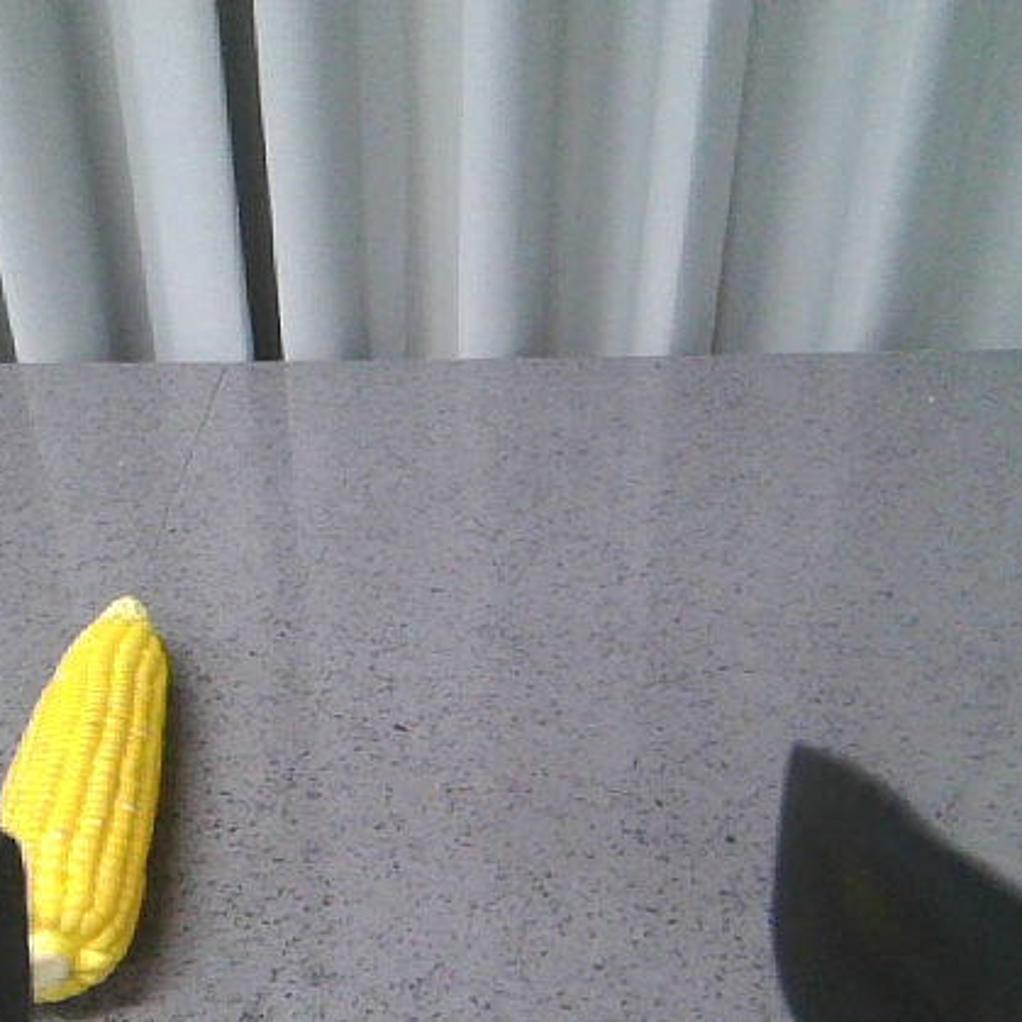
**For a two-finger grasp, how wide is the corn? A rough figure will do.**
about 48 millimetres

